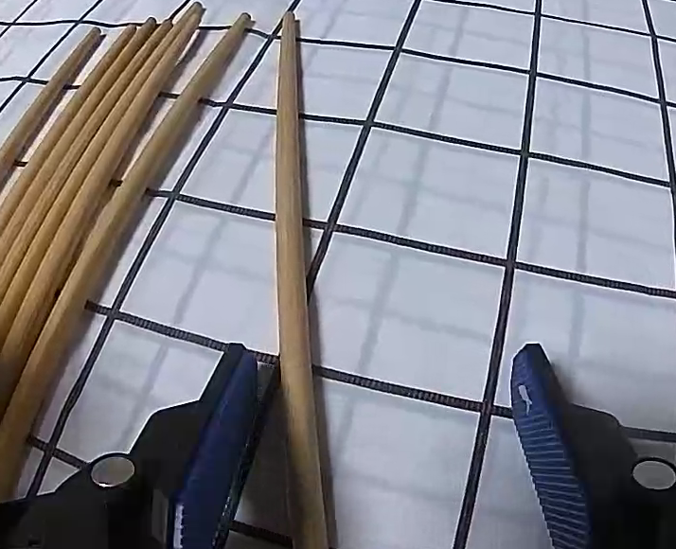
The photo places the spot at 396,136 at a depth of 16.8 centimetres.
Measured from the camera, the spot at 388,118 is 17.2 centimetres away.
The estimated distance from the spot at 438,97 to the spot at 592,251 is 7.0 centimetres.
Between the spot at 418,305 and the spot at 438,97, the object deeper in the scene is the spot at 438,97.
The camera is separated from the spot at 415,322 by 13.5 centimetres.
